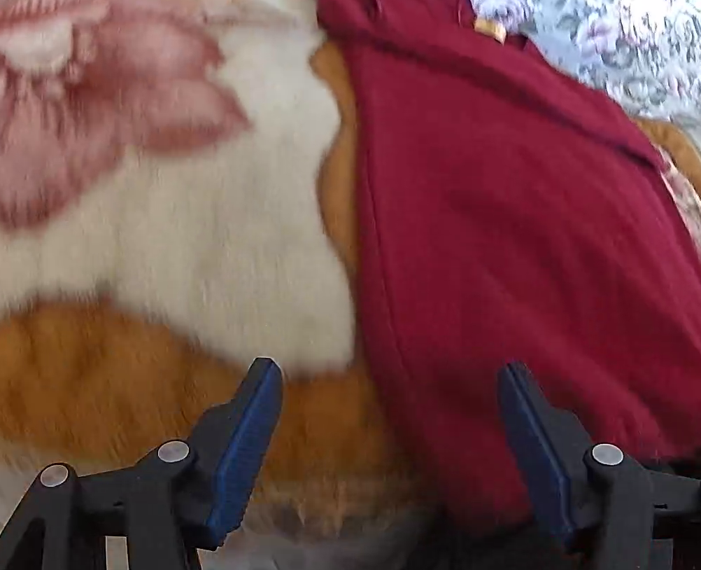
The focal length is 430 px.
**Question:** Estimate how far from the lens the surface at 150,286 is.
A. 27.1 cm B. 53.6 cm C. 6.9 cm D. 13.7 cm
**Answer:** D. 13.7 cm

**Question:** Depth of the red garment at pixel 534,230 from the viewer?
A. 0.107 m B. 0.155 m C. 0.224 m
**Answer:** C. 0.224 m

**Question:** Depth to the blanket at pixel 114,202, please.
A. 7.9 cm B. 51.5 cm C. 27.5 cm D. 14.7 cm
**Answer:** D. 14.7 cm

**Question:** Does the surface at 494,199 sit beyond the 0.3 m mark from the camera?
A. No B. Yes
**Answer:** A. No

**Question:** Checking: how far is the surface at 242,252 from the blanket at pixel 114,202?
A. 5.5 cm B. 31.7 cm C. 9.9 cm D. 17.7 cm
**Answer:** A. 5.5 cm

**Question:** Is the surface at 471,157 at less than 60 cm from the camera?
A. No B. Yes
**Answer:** B. Yes

